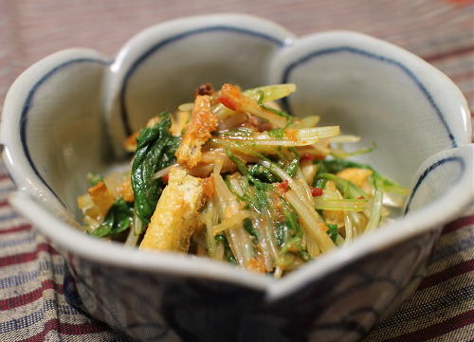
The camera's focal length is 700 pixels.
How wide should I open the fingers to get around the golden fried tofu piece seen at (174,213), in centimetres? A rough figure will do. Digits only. 1
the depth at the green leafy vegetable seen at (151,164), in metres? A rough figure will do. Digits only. 0.18
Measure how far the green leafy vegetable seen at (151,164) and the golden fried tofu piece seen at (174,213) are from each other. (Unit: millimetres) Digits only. 25
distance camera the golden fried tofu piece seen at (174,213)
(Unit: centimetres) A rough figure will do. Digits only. 16
